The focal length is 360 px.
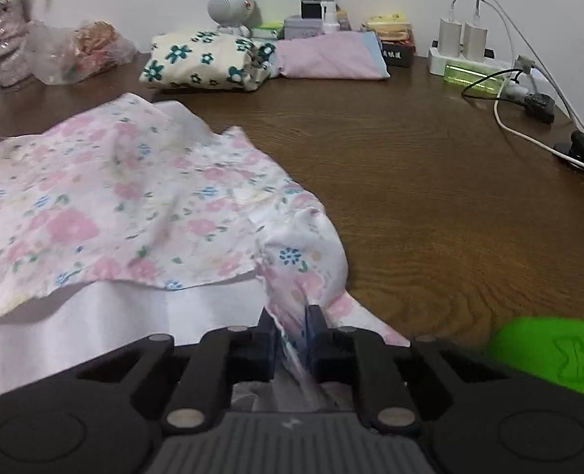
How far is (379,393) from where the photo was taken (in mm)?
63

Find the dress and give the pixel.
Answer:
(100,209)

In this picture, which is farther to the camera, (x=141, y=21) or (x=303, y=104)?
(x=141, y=21)

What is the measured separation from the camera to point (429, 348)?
0.083 m

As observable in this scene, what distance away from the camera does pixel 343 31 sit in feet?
1.712

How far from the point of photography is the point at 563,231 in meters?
0.216

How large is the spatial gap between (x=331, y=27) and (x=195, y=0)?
1.005 ft

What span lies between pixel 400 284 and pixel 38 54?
799 millimetres

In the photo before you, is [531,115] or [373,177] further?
[531,115]

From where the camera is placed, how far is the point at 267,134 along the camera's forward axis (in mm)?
325

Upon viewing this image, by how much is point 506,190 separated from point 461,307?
0.137 metres

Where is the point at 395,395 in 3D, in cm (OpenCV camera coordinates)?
(2.0, 3.1, 6.3)

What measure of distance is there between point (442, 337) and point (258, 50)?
0.401 metres

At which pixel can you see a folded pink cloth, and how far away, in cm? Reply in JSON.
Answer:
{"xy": [332, 57], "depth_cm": 44.6}

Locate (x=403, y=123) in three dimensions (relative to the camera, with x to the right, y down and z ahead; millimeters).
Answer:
(114, -116, 342)

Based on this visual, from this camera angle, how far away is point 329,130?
32.8 centimetres

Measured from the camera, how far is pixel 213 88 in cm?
42.5

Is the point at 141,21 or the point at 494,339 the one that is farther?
the point at 141,21

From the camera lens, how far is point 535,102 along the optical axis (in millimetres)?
367

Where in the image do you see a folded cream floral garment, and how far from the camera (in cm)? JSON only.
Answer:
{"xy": [201, 64], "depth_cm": 38.4}

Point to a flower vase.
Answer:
(4, 40)
